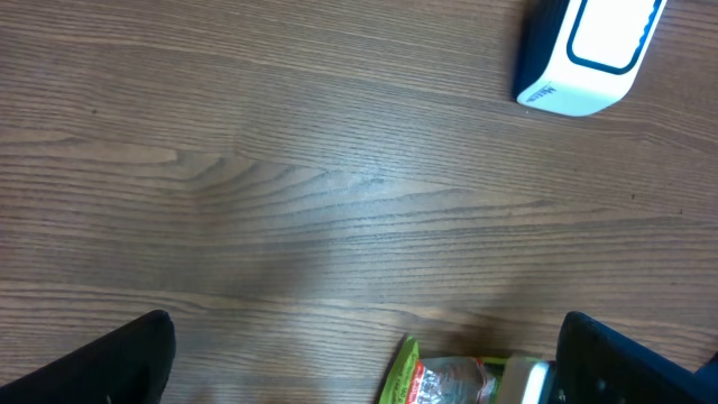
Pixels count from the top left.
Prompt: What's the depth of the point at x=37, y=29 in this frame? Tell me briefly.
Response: The depth is 0.300 m.

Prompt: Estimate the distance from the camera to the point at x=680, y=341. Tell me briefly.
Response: Roughly 0.417 m.

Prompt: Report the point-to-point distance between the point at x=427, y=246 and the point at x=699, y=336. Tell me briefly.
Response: About 0.353 m apart.

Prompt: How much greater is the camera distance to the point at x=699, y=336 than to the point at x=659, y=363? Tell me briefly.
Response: Depth difference is 0.354 m.

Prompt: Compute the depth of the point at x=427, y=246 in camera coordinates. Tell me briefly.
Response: 0.361 m or so.

